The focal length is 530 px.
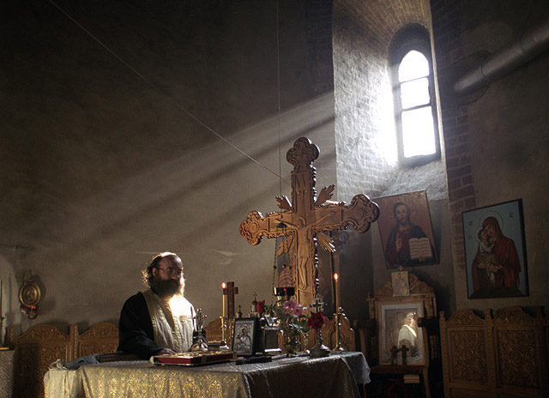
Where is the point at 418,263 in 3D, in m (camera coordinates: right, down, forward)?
(2.36, 1.06, 8.66)

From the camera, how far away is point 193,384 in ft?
9.65

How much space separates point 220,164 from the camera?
29.3 ft

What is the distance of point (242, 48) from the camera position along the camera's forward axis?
9.52m

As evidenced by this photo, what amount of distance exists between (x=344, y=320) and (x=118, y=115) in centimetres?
455

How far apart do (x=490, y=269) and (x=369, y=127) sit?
3936 millimetres

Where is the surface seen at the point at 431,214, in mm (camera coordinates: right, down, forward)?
(2621, 250, 8781)

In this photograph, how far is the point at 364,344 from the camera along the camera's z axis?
7949mm

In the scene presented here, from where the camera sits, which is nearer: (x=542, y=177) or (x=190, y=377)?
(x=190, y=377)

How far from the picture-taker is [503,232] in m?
6.93

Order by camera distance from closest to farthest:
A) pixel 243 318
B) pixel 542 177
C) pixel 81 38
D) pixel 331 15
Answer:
pixel 243 318, pixel 542 177, pixel 81 38, pixel 331 15

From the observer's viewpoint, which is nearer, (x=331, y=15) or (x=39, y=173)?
(x=39, y=173)

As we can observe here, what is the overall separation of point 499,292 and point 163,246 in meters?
4.83

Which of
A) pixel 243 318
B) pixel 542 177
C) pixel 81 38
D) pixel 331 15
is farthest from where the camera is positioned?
pixel 331 15

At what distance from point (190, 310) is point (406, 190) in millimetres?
5855

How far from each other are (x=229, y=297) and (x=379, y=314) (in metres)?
4.52

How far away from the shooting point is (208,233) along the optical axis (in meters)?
8.55

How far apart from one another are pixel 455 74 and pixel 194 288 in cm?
518

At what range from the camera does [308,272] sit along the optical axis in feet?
16.9

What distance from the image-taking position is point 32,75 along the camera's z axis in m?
7.38

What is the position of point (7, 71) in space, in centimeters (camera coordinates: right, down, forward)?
(-365, -174, 720)

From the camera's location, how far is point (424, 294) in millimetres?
8000

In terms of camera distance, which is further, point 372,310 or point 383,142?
point 383,142
